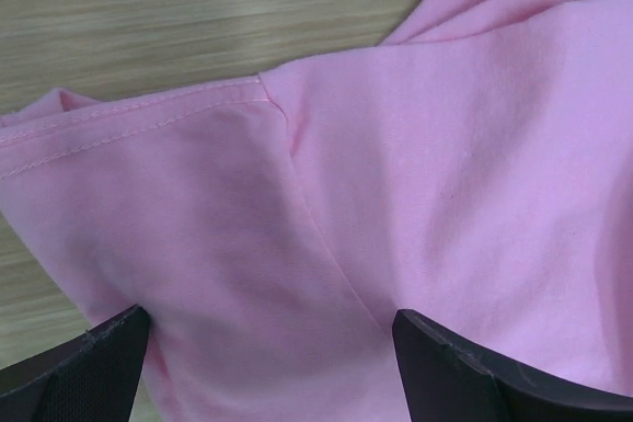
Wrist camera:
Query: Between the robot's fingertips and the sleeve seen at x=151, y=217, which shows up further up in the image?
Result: The sleeve seen at x=151, y=217
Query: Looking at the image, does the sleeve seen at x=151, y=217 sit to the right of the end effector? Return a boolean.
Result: False
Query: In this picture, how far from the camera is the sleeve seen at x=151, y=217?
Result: 5.7 in
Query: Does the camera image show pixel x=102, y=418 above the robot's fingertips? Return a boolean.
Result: False
